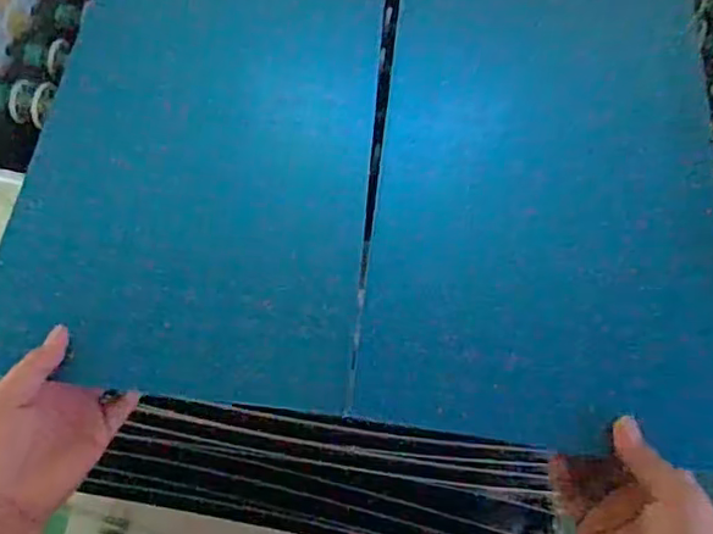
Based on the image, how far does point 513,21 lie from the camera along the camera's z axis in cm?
70.2

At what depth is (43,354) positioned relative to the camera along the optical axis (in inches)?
18.23

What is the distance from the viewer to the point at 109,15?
646mm

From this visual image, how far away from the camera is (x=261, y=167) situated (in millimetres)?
658

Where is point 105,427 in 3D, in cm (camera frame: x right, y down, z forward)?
(-18.2, 11.5, 48.9)

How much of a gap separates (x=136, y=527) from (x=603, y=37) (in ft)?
2.578

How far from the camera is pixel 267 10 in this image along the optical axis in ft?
2.315

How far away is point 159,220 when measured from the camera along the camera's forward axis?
62.1 centimetres

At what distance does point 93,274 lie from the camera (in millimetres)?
577

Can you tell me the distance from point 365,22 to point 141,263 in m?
0.342

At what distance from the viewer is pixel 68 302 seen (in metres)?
0.556

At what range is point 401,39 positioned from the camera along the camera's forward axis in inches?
26.52

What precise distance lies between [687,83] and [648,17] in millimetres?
94

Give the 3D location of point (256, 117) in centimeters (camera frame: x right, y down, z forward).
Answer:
(-10.1, -15.0, 67.0)

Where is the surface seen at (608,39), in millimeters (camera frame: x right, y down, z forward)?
(249, -228, 687)

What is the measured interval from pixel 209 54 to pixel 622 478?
52.4 centimetres

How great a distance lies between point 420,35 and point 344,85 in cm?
9.2

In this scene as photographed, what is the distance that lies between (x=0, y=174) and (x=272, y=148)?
0.249 m
